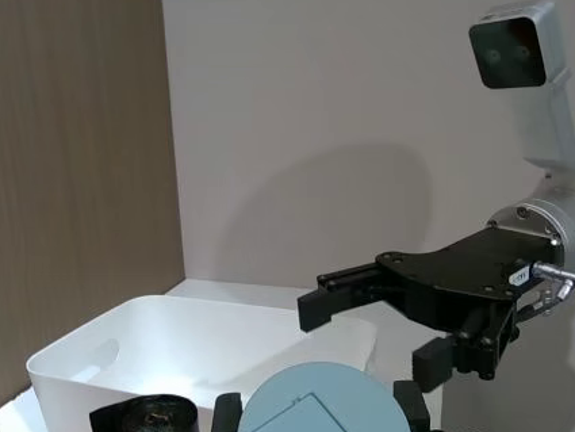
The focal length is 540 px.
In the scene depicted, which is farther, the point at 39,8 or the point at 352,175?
the point at 352,175

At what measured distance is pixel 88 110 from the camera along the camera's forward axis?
0.756 metres

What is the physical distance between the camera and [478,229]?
846 mm

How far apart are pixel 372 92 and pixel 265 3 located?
0.225 metres

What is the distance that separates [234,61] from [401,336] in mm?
522

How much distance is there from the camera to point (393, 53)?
825mm

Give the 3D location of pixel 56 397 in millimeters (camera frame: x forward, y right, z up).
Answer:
(456, -200, -157)

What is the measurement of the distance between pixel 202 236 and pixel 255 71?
0.313 m

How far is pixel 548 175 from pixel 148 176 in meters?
0.679

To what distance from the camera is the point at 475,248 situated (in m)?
0.308

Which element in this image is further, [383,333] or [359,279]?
[383,333]

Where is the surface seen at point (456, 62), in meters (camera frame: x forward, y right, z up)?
(0.801, 0.254, 0.229)

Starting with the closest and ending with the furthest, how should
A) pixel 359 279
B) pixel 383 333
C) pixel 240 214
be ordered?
pixel 359 279 → pixel 383 333 → pixel 240 214

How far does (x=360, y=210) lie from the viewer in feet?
2.932

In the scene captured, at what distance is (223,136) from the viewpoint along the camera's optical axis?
94.3 cm

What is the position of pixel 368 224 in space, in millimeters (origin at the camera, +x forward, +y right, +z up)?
(894, 136, -14)

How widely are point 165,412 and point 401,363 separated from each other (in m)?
0.456

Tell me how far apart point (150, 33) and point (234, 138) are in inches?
8.64

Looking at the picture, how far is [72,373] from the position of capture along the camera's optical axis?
1.756ft

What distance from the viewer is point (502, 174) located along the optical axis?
32.13 inches

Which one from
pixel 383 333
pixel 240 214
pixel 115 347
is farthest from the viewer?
pixel 240 214

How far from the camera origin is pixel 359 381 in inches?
6.44

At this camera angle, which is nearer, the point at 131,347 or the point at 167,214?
the point at 131,347
